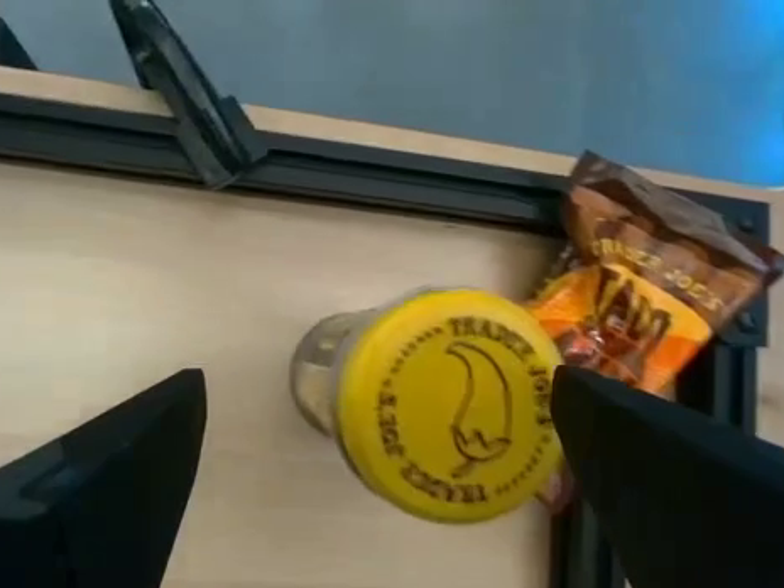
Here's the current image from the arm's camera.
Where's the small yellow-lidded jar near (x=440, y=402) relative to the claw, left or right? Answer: right
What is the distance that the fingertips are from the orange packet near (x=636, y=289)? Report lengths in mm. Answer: 138
